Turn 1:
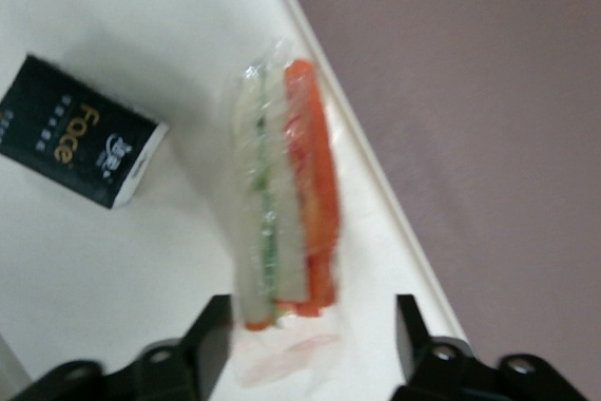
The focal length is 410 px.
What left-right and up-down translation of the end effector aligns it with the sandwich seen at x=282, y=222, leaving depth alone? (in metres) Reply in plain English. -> Move 0.015 metres to the left and 0.029 metres up to align with the sandwich seen at x=282, y=222.
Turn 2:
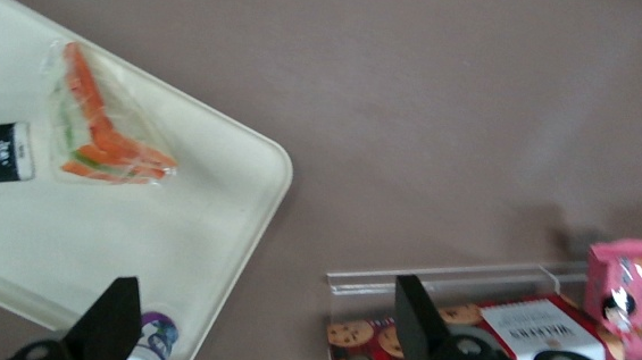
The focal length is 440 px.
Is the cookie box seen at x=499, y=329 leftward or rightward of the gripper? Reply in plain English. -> Hmm, right.
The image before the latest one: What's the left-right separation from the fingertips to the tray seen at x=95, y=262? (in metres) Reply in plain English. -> Around 0.140 metres to the left.
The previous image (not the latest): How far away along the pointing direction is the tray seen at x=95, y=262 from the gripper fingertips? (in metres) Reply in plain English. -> 0.087 metres in the pointing direction.
